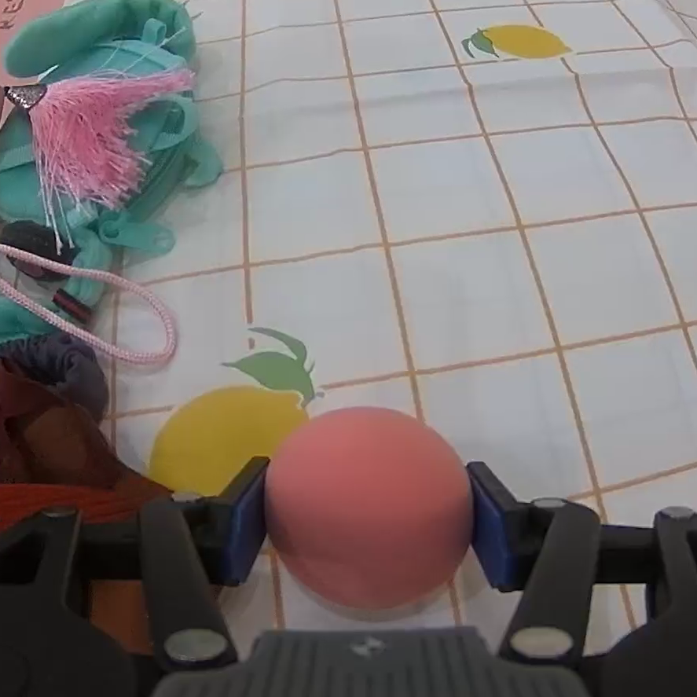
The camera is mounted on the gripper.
Under the convention that brightness falls off with distance from the lens in a depth image, which object shows up more dimly, the pink foam ball or the mint-green plush?
the mint-green plush
Is it true that the pink foam ball is closer to the camera than the mint-green plush?
yes
Suppose the image is a map with north at the bottom. Is the pink foam ball north of the mint-green plush?
yes
If the pink foam ball is to end up where the mint-green plush is now, must it go right or left in the camera view?
left
In standard image coordinates, where y grows downward, which of the mint-green plush or the pink foam ball has the smaller y value?
the mint-green plush
Which edge of the photo, right or left, is the mint-green plush farther from?
right
